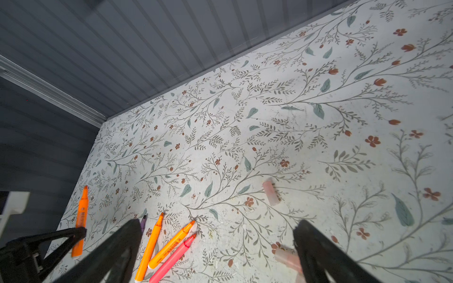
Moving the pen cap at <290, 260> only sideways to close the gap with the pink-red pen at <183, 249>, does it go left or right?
Left
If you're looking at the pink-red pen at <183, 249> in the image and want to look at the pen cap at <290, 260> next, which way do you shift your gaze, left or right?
Right
